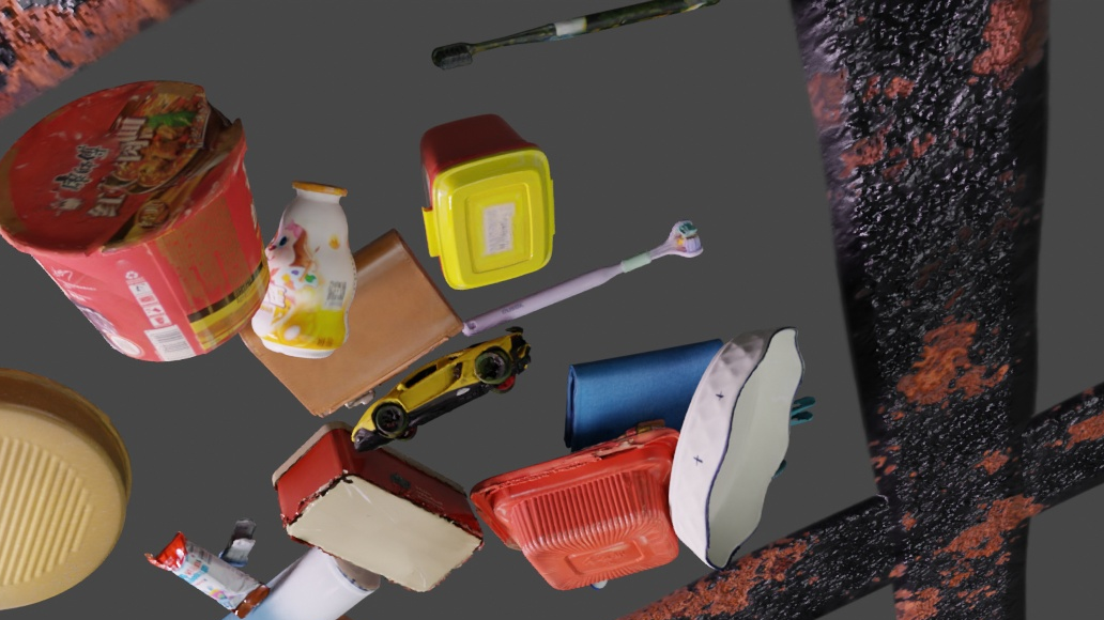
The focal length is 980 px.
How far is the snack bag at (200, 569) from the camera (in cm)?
82.6
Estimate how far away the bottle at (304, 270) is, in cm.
62.7
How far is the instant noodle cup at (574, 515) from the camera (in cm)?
84.4
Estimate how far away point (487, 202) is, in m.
0.58
